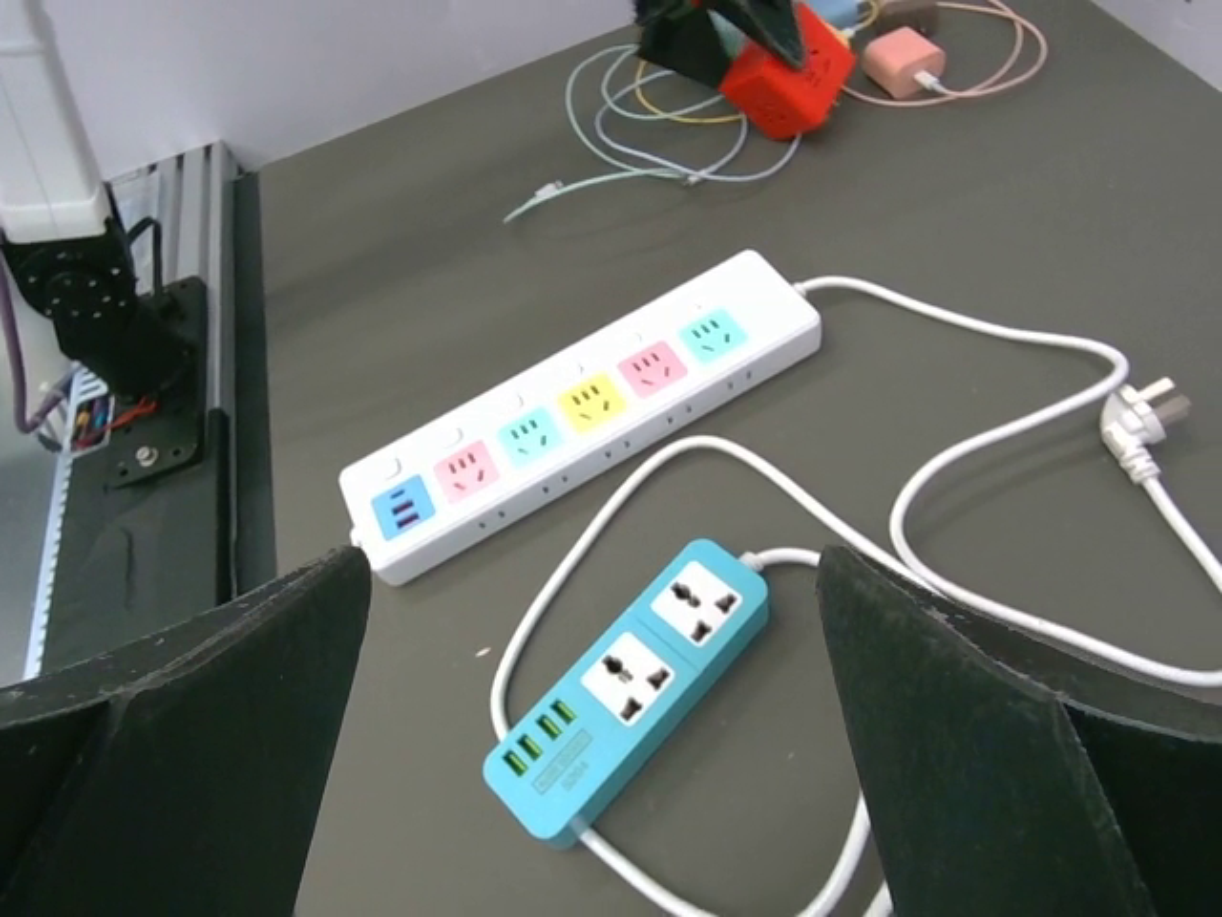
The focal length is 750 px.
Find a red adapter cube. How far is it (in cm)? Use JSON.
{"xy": [787, 104], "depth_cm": 53.1}
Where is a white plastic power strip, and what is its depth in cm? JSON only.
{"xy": [434, 491], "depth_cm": 43.7}
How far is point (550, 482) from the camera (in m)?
0.435
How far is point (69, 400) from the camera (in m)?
0.592
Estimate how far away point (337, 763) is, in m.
0.397
